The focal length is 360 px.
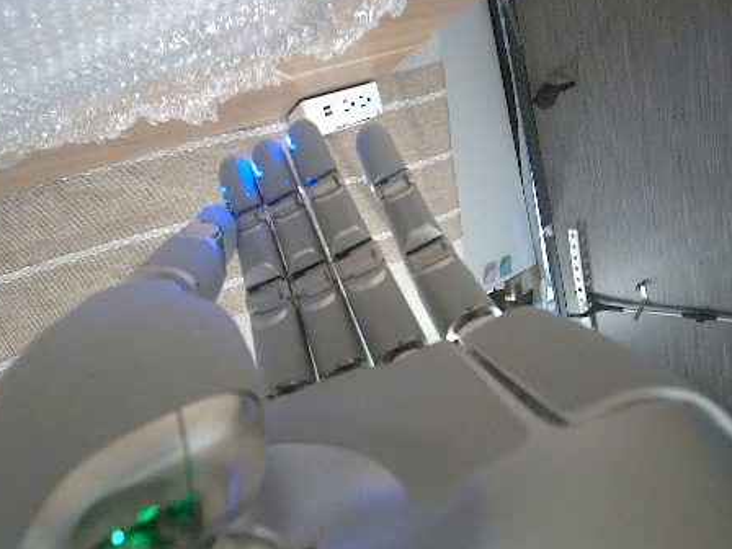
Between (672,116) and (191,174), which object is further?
(672,116)

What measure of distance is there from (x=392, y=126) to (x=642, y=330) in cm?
139.1

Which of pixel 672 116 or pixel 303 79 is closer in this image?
pixel 303 79

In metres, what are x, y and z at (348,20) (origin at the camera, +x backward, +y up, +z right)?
(-0.350, 0.221, -0.019)

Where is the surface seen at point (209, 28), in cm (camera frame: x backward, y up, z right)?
(-25.6, 16.7, -11.6)

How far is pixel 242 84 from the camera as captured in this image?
38.7 cm

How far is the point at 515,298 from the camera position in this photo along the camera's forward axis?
1822mm

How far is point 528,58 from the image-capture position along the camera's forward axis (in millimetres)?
1666

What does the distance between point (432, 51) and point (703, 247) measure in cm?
118.3

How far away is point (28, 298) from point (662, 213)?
5.864ft

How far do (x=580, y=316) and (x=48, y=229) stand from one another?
189.2 centimetres

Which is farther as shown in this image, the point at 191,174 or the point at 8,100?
the point at 191,174

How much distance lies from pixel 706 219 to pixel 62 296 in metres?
1.743

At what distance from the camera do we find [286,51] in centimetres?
36.1

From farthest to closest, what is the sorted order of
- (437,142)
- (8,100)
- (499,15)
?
1. (499,15)
2. (437,142)
3. (8,100)

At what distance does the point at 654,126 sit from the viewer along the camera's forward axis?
4.565 ft

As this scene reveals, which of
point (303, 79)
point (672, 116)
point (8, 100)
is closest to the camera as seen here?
point (8, 100)

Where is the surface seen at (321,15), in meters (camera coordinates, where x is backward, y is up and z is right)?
(-0.319, 0.208, -0.041)

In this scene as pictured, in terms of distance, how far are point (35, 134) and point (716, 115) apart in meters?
1.659

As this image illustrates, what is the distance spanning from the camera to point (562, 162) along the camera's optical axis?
167.3 centimetres

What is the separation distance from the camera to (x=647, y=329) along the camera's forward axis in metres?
1.560

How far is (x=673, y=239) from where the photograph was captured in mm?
1422

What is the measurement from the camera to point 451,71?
4.970 feet
